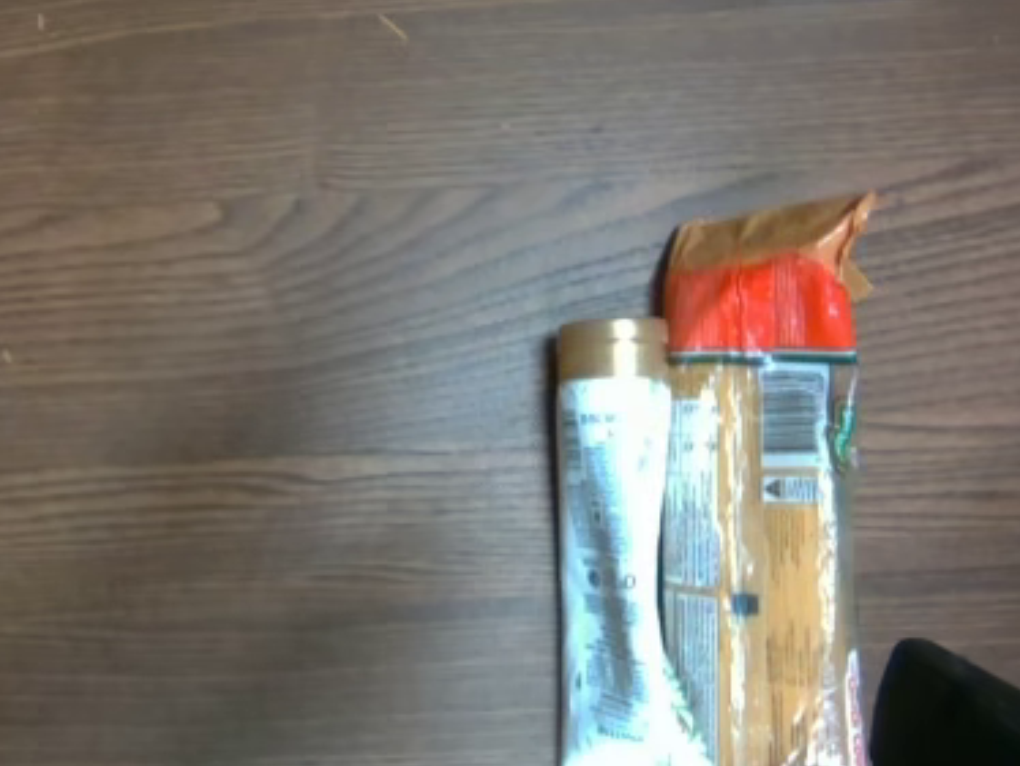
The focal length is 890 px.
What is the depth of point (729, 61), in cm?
42.9
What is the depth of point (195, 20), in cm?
43.4
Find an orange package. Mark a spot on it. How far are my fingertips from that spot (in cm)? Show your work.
Where the fingertips would meet: at (383, 690), depth ≈ 9.5 cm
Orange package: at (765, 282), depth ≈ 36.9 cm
Ahead = object depth - fingertip depth = 36.9 - 9.5 = 27.4 cm
Right of the fingertips ≈ 15.7 cm
Down from the fingertips ≈ -7.3 cm
Total distance = √(ahead² + right² + down²) = √(27.4² + 15.7² + (-7.3)²) = 32.4 cm
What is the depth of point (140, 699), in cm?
40.5
